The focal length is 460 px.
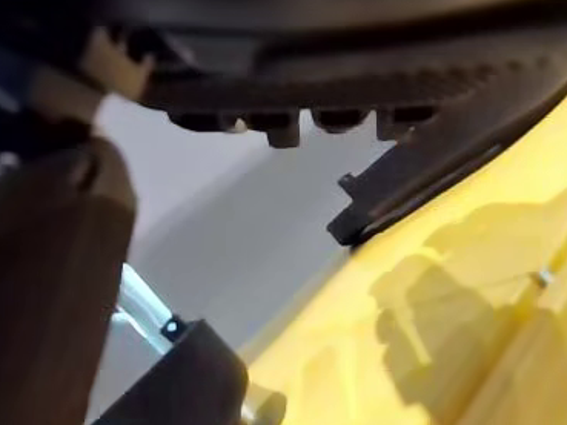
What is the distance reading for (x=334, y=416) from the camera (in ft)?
0.459

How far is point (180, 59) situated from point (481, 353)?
9.6 cm

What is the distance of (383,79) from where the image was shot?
0.067 m

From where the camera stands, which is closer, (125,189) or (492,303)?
(125,189)

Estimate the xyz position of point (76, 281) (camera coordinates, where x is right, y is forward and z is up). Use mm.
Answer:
(-28, 61, -9)

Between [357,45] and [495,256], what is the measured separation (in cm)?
10.9

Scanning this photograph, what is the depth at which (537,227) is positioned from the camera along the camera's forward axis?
5.67 inches

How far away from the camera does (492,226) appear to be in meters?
0.172

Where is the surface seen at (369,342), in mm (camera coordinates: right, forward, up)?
(31, 174, -48)

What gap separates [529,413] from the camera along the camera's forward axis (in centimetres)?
9.5

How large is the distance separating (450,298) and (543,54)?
0.318 ft

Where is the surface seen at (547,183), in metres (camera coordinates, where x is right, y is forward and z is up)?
(0.090, 0.166, 0.010)

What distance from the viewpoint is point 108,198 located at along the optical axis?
6.3 centimetres

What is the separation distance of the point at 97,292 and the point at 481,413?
8.0 centimetres

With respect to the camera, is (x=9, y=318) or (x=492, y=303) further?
(x=492, y=303)

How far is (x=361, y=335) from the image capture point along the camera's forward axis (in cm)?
18.6

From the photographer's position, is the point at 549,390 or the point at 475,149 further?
the point at 475,149

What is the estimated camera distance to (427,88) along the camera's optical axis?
70 mm

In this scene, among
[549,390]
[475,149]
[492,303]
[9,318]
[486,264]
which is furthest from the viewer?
[475,149]

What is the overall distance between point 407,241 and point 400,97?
19.6 centimetres

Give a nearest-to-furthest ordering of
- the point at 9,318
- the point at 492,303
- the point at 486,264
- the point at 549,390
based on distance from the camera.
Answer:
the point at 9,318, the point at 549,390, the point at 492,303, the point at 486,264

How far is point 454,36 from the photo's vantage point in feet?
0.187

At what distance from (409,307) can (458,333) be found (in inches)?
1.77
